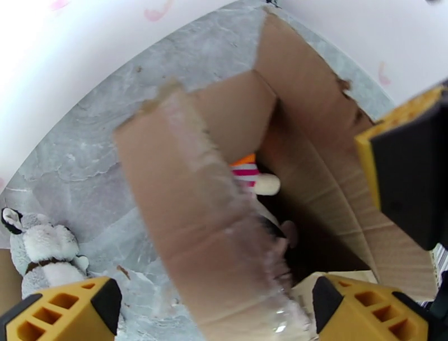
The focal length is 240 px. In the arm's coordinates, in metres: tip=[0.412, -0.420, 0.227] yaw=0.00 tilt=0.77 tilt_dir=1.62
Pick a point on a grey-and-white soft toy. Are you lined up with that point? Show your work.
Grey-and-white soft toy: pixel (47, 259)
Spot straight below the gripper: (225, 280)
Gap right in the picture ~ -0.240 m
Gap up in the picture ~ -0.022 m, ignoring height (the point only appears above the landing spot because of the viewpoint)
Picture right, in the arm's axes = (cos(yaw), sin(yaw)) = (cos(0.00), sin(0.00)) = (1.000, 0.000)
Picture up, in the arm's axes = (-sin(yaw), cos(yaw)) = (0.000, 1.000)
Move = gap right * picture right + gap up * picture up = -0.240 * (1.000, 0.000) + (-0.022) * (0.000, 1.000) = (-0.240, -0.022) m
Target = tip + move = (0.412, -0.420) + (-0.240, -0.022) = (0.172, -0.442) m
Length of the move = sqrt((-0.240)**2 + (-0.022)**2) = 0.241 m
Lined up (within 0.02 m)? 0.241 >= 0.02, so no
